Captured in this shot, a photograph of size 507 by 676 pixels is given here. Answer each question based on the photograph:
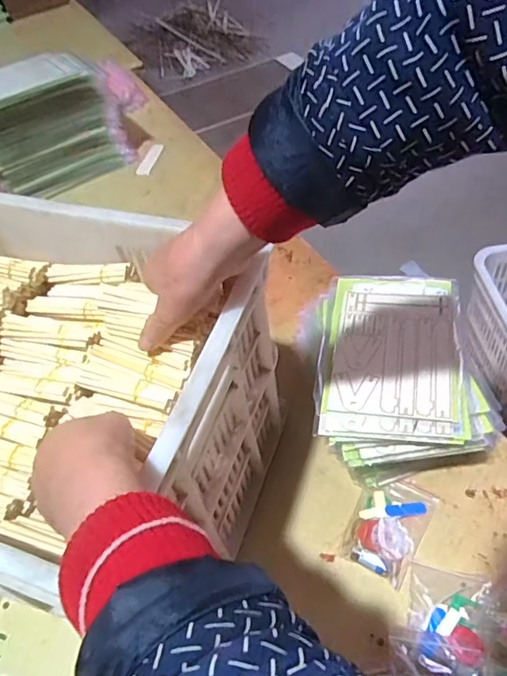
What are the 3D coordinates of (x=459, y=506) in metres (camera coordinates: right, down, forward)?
(0.222, 0.182, 0.536)

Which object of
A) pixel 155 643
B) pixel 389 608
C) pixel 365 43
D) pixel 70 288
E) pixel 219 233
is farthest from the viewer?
pixel 70 288

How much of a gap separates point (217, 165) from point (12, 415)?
0.674 m

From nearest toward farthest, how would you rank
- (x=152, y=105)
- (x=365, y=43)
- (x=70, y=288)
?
(x=365, y=43) → (x=70, y=288) → (x=152, y=105)

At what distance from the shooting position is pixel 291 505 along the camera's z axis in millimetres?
562

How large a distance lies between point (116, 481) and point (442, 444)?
0.362 metres

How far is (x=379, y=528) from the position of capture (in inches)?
20.27

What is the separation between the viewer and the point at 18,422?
439 millimetres

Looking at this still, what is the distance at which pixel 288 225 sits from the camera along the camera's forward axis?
32.8cm

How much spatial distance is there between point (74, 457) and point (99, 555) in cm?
8.6

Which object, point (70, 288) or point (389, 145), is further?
point (70, 288)

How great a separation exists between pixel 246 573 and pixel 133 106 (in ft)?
3.736

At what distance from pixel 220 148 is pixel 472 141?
88.00 inches

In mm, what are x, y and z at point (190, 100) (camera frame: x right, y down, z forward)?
(-259, -991, 2300)

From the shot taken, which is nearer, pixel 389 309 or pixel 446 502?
pixel 446 502

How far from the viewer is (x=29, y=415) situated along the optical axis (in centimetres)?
43.9

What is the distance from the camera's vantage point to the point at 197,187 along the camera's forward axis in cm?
95.5

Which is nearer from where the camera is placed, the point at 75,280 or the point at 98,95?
the point at 75,280

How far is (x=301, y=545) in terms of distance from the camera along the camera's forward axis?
1.743 ft

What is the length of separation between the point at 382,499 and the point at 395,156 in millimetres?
386

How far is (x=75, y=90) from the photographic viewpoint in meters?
0.926

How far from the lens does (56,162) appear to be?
97.7cm

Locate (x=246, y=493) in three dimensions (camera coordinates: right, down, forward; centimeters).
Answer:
(-0.7, 16.9, 54.9)
